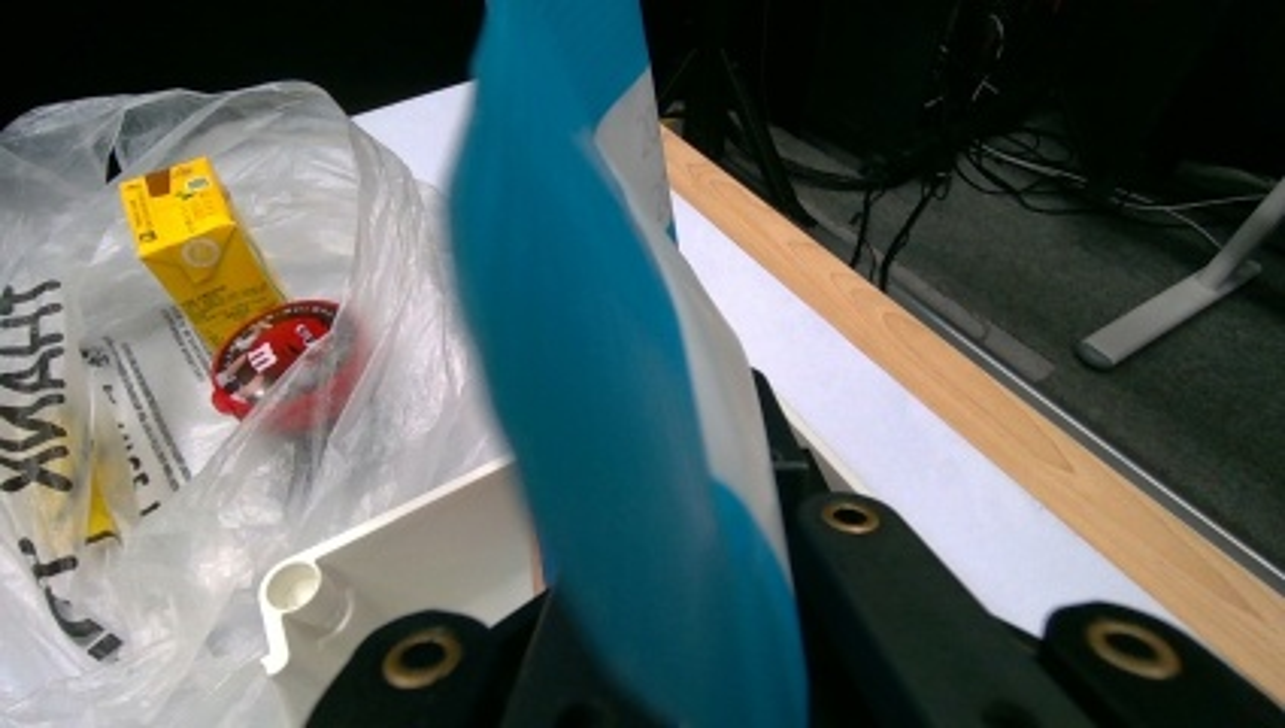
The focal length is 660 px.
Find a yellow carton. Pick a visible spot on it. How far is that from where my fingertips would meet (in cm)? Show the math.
Where the fingertips would meet: pixel (693, 414), depth ≈ 11.2 cm
Yellow carton: pixel (198, 250), depth ≈ 29.0 cm
Ahead = object depth - fingertip depth = 29.0 - 11.2 = 17.8 cm
Right of the fingertips ≈ -20.5 cm
Down from the fingertips ≈ -6.0 cm
Straight-line distance = sqrt(ahead^2 + right^2 + down^2) = sqrt(17.8^2 + (-20.5)^2 + (-6.0)^2) = 27.8 cm
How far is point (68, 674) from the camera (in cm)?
23.8
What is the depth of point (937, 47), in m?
1.366
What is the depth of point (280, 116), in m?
0.342
